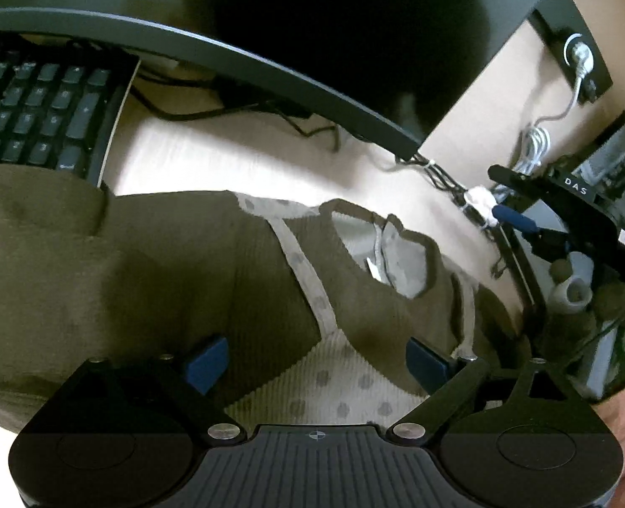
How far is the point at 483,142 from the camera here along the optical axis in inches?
17.38

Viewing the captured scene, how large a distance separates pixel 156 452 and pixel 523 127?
23.19 inches

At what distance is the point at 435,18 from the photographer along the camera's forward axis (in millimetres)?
126

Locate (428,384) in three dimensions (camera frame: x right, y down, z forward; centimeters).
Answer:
(4.8, 5.3, 11.5)

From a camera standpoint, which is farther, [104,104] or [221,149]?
[221,149]

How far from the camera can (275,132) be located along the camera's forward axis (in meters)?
0.303

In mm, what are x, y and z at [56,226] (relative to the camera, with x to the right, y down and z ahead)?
(-125, -15, 115)

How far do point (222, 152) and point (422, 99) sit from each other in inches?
6.43

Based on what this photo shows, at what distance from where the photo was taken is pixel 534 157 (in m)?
0.420

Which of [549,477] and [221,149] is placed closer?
[549,477]

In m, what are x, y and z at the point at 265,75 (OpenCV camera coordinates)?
(-0.025, -0.095, 0.147)

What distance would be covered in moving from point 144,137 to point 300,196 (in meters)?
0.142

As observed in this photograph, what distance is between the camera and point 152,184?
0.635 ft

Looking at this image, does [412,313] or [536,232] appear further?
[536,232]

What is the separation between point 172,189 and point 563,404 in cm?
23.4

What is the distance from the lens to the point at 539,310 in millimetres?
391

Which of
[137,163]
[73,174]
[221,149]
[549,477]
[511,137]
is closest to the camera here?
[549,477]

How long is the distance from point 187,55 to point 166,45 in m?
0.013

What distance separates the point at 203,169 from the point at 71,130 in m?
0.113

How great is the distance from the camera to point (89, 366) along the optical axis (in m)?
0.077

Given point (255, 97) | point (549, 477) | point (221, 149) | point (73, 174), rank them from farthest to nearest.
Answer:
point (255, 97)
point (221, 149)
point (73, 174)
point (549, 477)

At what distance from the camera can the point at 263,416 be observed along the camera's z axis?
0.147 meters

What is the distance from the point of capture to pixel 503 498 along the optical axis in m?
0.033
